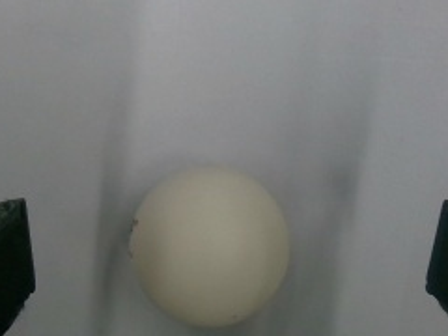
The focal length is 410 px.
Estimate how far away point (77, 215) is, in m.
0.13
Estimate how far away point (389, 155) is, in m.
0.12
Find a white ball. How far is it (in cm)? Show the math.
Position in the image: (210, 236)
Edges: (153, 189), (265, 302)
Span in the image = √((265 − 153)² + (302 − 189)²) = 159 px
Actual span ≈ 3.8 cm
Distance = focal length × actual span ÷ span in the image = 410 × 3.8 ÷ 159 = 9.8 cm
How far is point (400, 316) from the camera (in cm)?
13.2
